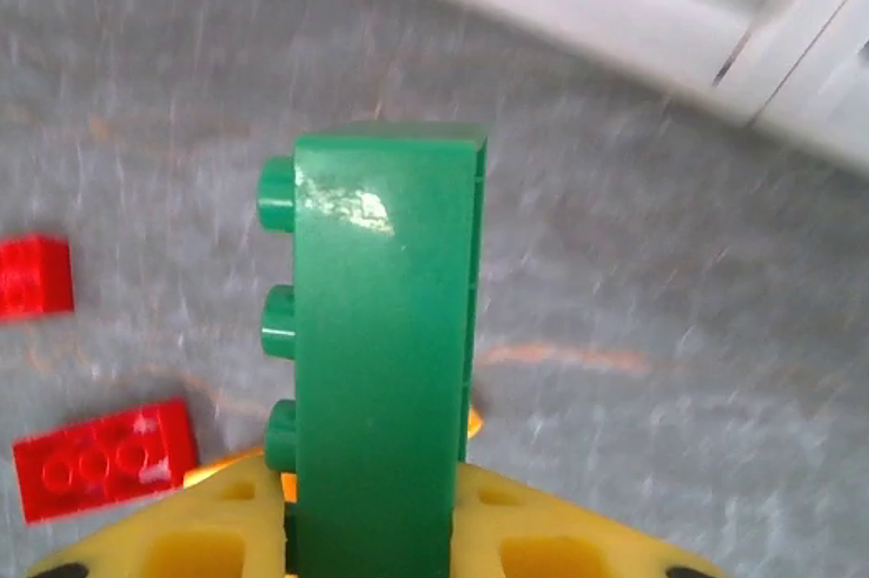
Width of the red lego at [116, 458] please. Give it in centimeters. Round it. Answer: 3 centimeters
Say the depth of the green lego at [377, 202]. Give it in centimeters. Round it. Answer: 6 centimeters
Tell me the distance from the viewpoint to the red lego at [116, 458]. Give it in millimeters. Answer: 239 millimeters
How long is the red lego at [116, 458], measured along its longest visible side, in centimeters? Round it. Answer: 7 centimeters
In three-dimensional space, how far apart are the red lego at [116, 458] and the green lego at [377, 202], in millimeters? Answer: 215 millimeters
